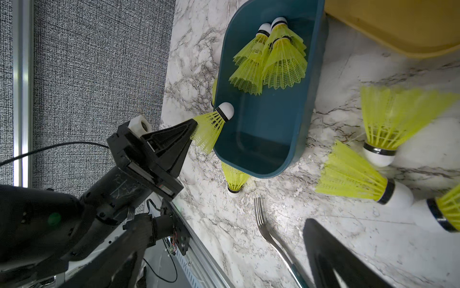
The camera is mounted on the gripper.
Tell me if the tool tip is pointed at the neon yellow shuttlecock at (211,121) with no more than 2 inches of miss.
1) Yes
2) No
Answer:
1
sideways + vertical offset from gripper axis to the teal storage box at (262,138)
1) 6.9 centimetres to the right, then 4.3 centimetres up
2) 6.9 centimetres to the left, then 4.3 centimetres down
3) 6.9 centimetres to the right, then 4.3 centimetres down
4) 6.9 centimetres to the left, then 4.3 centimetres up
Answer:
3
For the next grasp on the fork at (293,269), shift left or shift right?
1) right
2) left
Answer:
1
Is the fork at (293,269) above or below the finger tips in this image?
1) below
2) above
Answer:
1
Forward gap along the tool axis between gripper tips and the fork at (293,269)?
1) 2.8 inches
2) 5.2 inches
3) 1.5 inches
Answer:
1
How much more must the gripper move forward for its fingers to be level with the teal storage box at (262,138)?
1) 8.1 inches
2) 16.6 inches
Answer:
1
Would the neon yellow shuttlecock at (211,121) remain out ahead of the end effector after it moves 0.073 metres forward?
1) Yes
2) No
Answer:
1
